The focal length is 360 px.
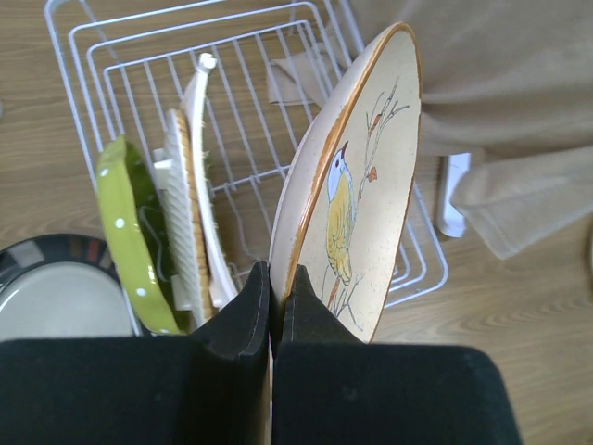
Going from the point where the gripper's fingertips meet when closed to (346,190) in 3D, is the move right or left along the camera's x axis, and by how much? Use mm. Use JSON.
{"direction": "right", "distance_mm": 30}

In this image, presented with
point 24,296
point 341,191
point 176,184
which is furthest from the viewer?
point 24,296

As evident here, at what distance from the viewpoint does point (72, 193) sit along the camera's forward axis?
0.445 meters

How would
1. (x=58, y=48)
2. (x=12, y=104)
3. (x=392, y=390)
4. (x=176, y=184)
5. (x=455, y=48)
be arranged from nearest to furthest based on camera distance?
(x=392, y=390) → (x=176, y=184) → (x=455, y=48) → (x=58, y=48) → (x=12, y=104)

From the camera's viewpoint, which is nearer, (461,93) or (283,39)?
(461,93)

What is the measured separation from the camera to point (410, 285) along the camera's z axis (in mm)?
488

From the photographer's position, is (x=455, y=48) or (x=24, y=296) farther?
(x=24, y=296)

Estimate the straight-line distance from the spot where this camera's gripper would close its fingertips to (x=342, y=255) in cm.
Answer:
6.3

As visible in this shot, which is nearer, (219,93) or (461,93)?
(461,93)

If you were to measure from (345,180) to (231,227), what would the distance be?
30.9 centimetres

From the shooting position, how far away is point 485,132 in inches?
12.27

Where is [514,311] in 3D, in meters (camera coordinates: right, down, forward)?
(0.301, 0.119, 0.502)

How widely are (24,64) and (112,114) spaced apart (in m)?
0.127

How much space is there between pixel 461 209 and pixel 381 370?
12.51 inches

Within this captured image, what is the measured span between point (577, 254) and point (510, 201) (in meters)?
0.348

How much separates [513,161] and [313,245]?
8.12 inches

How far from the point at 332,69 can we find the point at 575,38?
1.048ft

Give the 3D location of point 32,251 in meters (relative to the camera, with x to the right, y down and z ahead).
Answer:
(-0.304, 0.028, 0.410)

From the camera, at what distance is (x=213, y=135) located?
1.569 feet

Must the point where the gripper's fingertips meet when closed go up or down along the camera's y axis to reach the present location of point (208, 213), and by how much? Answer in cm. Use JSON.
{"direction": "up", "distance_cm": 2.7}

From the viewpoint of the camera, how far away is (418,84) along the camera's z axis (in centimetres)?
21.1

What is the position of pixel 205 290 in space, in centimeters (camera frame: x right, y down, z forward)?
(-7.0, 4.8, 27.3)

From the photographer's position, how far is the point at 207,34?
495 millimetres

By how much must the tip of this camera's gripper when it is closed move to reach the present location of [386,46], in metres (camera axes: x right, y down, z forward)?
(0.043, -0.094, 0.002)

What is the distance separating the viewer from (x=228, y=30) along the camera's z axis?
50.0 cm

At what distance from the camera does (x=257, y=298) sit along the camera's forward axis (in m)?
0.104

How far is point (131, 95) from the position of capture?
0.468 m
